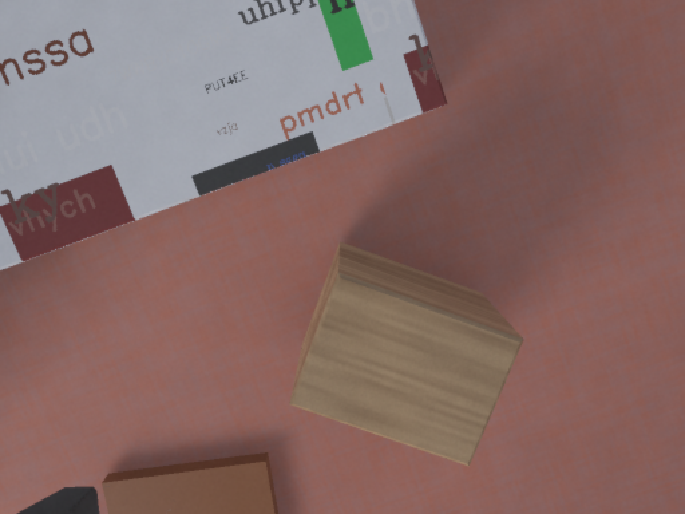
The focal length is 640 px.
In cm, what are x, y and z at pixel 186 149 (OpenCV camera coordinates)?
(-4.7, -3.3, 19.3)

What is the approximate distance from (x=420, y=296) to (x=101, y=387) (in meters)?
0.15

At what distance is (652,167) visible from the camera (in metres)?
0.25

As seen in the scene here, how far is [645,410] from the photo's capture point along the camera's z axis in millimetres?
269

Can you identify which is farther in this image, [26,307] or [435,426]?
[26,307]

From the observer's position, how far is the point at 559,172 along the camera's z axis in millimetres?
252

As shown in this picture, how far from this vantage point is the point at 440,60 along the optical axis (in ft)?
0.80

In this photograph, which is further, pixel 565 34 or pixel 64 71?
pixel 565 34

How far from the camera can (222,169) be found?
7.63 inches

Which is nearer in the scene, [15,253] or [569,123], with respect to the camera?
[15,253]

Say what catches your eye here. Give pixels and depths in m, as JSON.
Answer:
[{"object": "block", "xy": [404, 355], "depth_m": 0.197}, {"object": "box", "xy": [185, 101], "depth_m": 0.190}]

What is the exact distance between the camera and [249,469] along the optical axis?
0.27 metres

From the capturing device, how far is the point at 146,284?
26.1cm

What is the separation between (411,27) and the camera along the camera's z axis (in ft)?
0.61

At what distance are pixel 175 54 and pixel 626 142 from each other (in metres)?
0.17

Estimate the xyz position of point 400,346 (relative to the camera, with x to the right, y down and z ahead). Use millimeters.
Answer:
(18, 27, 197)

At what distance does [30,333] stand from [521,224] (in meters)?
0.21

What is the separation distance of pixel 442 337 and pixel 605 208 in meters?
0.10
